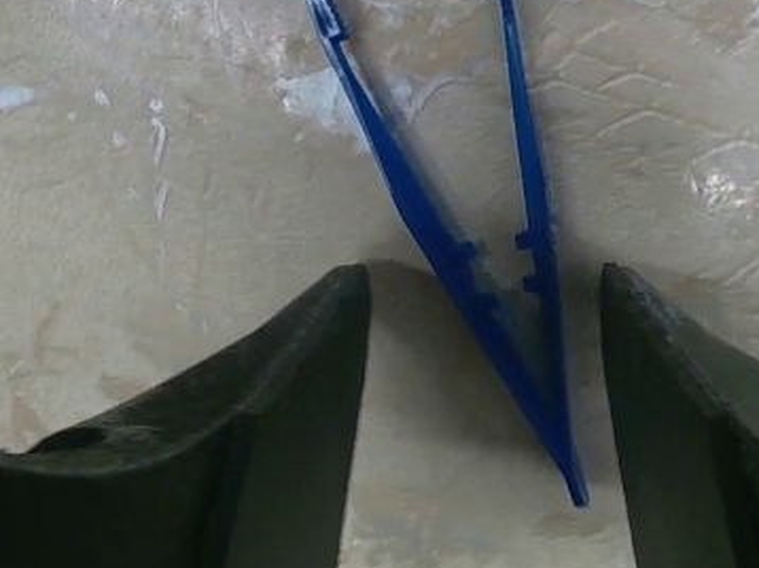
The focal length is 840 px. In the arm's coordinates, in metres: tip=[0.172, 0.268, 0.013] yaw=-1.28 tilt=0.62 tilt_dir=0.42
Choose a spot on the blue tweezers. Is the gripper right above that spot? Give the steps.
Blue tweezers: at (533, 365)
Spot straight below the gripper: (485, 279)
Offset right in the image: about 0.008 m
Offset up in the image: about -0.017 m
Image right, in the arm's axes = (cos(yaw), sin(yaw)) = (cos(-1.28), sin(-1.28)) = (0.287, -0.958)
Image up, in the arm's axes = (-sin(yaw), cos(yaw)) = (0.958, 0.287)
Move = offset right * image right + offset up * image up = 0.008 * (0.287, -0.958) + (-0.017) * (0.958, 0.287) = (-0.014, -0.013) m
Target = tip + move = (0.172, 0.268) + (-0.014, -0.013) = (0.158, 0.255) m
Length of the move = sqrt((-0.014)^2 + (-0.013)^2) = 0.019 m
Lined up (within 0.02 m)? 0.019 < 0.02, so yes
